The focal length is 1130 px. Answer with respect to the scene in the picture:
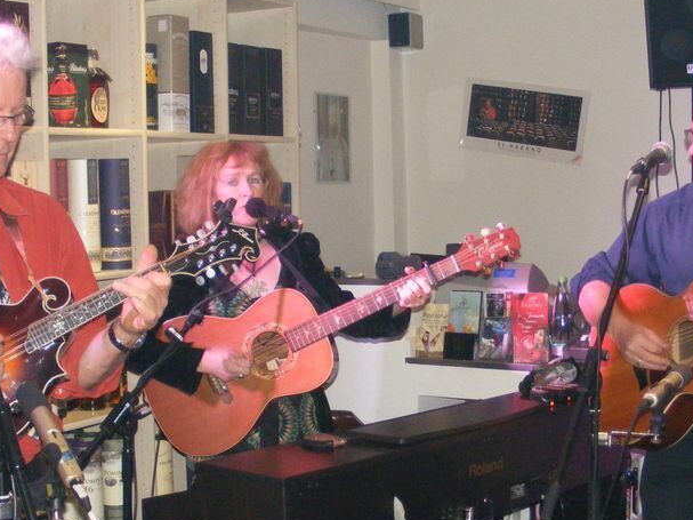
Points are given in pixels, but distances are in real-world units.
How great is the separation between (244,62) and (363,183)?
7.63ft

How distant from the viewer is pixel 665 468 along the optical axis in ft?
9.01

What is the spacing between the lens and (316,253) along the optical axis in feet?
9.99

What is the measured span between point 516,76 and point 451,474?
3661 millimetres

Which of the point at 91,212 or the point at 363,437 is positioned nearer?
the point at 363,437

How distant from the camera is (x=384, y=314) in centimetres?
297

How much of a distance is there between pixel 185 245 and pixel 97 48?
1.37m

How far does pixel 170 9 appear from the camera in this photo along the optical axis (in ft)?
11.8

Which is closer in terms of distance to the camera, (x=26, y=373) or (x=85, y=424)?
(x=26, y=373)

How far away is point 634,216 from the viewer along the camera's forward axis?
7.38 ft

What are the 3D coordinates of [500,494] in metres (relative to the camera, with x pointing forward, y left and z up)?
(2.81, -0.38, -0.58)

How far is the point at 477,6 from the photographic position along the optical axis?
238 inches

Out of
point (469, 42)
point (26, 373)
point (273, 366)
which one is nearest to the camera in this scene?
point (26, 373)

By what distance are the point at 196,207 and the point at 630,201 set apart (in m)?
3.19

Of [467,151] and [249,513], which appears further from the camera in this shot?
[467,151]

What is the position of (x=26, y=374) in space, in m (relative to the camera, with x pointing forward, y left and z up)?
(1.92, 0.55, -0.20)

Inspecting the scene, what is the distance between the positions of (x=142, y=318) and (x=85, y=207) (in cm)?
137

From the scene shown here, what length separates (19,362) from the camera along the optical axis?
191 centimetres

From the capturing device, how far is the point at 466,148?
240 inches

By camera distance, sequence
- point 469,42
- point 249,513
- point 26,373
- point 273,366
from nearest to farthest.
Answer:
1. point 26,373
2. point 249,513
3. point 273,366
4. point 469,42

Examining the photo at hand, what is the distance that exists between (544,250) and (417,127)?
97 centimetres

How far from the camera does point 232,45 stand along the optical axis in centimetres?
357

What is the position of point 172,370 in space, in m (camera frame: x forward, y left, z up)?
(2.82, 0.44, -0.28)
